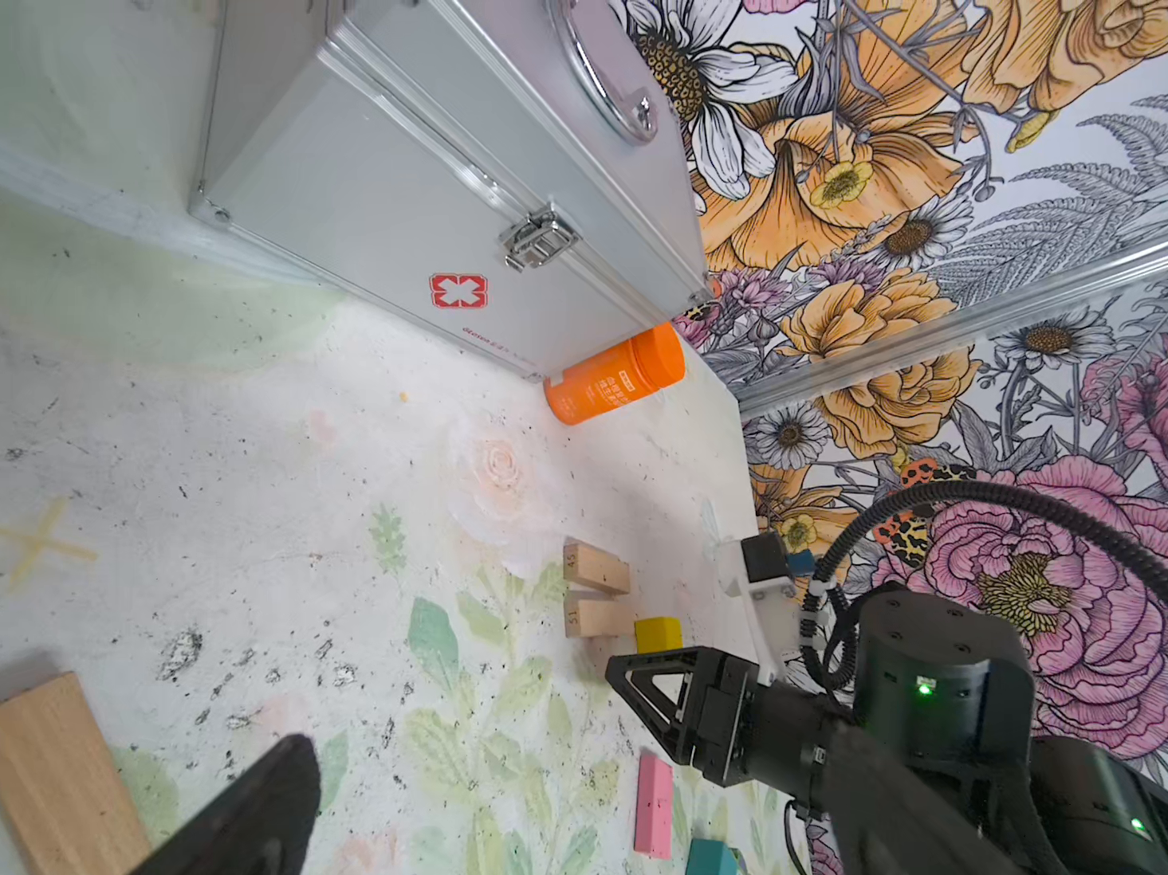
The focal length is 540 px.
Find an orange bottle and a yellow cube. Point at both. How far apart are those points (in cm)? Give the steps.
Orange bottle: pixel (635, 366), depth ~ 41.2 cm
Yellow cube: pixel (656, 632), depth ~ 46.5 cm
Offset in the image plane ~ 20.8 cm
Depth offset = 46.5 - 41.2 = 5.3 cm
Straight-line distance = sqrt(offset in the image plane**2 + depth offset**2) = sqrt(20.8**2 + 5.3**2) = 21.5 cm
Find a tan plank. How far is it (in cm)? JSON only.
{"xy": [40, 748], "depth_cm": 16.6}
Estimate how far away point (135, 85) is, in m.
0.250
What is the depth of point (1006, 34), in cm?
48.6
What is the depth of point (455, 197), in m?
0.259
